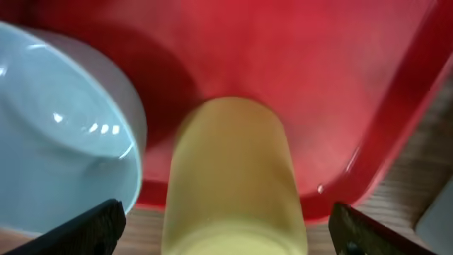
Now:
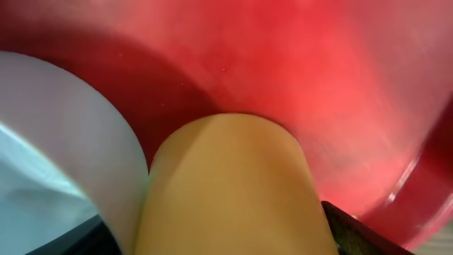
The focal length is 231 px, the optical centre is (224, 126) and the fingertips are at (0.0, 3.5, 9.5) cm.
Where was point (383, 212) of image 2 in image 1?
[339, 184]
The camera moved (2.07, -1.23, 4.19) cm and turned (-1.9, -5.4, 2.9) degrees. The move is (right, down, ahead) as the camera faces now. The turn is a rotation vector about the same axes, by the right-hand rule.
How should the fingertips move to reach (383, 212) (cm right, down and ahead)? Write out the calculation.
In image 1: (339, 184)
Lens distortion: small
Without the rotation = (339, 184) rotated by (1.9, 5.4, -2.9) degrees = (369, 172)
Parallax in y = 172 − 212 = -40 px
Pixels from centre = 172 − 126 = 46 px
Depth = (focal length × move down − pixels from centre × move ahead) / parallax = (231 × (-1.23) − 46 × 4.19) / (-40) = (-284.13 − 192.74) / (-40) = -476.87 / (-40) = 11.9 cm
Right of the camera ≈ 8.4 cm
Down from the camera ≈ 4.5 cm
From the fingertips = (right, down, depth) − fingertips = (8.4, 4.5, 11.9) − (0.0, 3.5, 9.5) = (8.4, 1.0, 2.4) cm
Between the fingers? no
